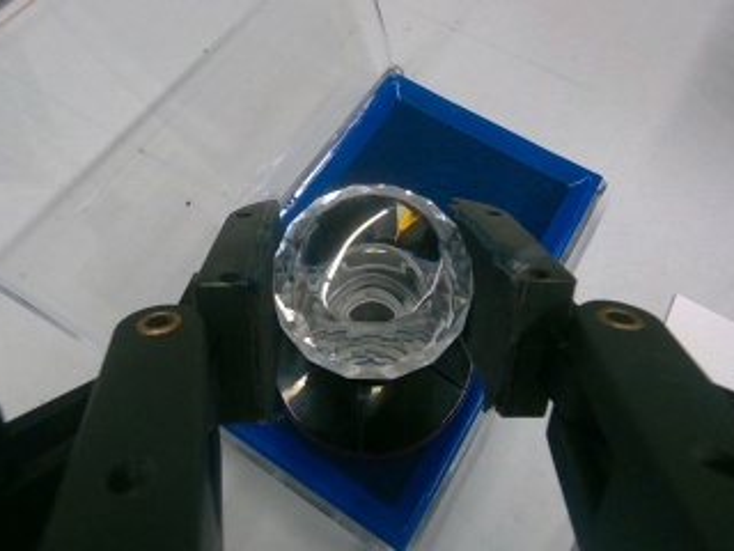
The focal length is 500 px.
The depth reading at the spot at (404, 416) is 11 centimeters.
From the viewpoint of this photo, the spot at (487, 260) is 9 centimeters away.
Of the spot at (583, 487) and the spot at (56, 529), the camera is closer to the spot at (56, 529).
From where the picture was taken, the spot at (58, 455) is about 6 centimeters away.
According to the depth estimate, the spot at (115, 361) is 7 centimeters from the camera.
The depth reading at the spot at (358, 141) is 17 centimeters.
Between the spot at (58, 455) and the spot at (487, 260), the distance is 7 centimeters.
